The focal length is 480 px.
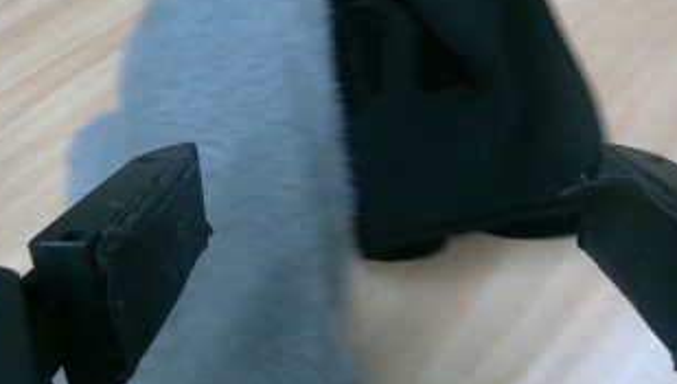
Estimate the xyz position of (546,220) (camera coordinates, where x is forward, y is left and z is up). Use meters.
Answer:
(0.145, -0.065, -0.009)

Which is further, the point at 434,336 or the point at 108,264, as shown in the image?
the point at 434,336

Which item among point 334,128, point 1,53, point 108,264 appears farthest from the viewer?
point 1,53

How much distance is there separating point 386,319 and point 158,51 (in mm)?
134

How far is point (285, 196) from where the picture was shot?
0.512 ft

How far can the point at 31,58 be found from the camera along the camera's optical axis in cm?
20.6

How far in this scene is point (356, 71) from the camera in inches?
6.65

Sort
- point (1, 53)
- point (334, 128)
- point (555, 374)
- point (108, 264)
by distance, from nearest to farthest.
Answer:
point (108, 264)
point (555, 374)
point (334, 128)
point (1, 53)

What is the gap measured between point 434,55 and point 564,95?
47mm

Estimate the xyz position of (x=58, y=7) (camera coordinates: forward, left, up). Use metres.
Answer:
(0.216, 0.127, 0.084)

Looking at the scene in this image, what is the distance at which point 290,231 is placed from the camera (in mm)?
153

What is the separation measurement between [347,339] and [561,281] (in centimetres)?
7.1

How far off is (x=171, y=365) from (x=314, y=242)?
5.3cm

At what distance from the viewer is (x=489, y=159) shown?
149mm

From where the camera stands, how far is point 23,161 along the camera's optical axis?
186 millimetres

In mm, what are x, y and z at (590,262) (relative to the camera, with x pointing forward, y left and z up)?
(151, -82, -23)

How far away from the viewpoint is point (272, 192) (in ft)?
0.511

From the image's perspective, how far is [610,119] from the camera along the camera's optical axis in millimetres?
171

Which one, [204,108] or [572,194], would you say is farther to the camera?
[204,108]

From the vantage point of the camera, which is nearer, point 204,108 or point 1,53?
point 204,108

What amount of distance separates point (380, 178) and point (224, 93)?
2.61 inches

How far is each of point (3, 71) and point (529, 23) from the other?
0.217 m

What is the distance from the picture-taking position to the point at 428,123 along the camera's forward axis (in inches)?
6.13
